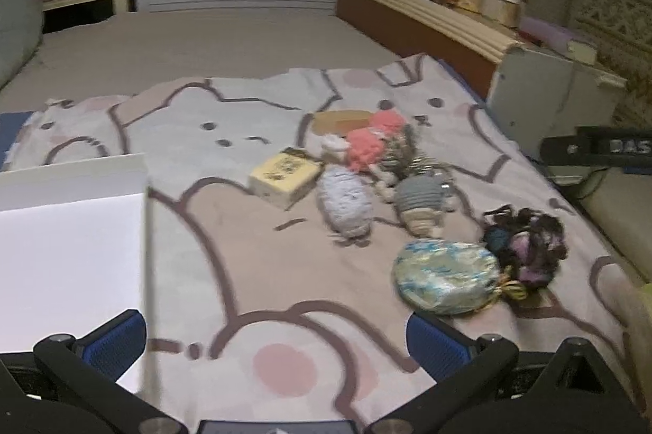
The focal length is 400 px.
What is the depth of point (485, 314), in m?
0.30
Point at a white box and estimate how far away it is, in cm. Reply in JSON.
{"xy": [14, 259], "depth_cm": 33.0}
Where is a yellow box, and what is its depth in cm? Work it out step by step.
Location: (287, 176)
Edge pixels: (262, 163), (308, 191)
Apparent size = √((308 − 262)² + (191 − 163)²) = 54 px
True size ≈ 5.8 cm
Distance from the camera = focal length × true size ÷ apparent size = 400 × 5.8 ÷ 54 = 43.0 cm
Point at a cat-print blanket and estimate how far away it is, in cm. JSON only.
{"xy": [272, 321], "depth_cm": 30.4}
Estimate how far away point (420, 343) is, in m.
0.13
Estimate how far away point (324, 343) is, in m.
0.29
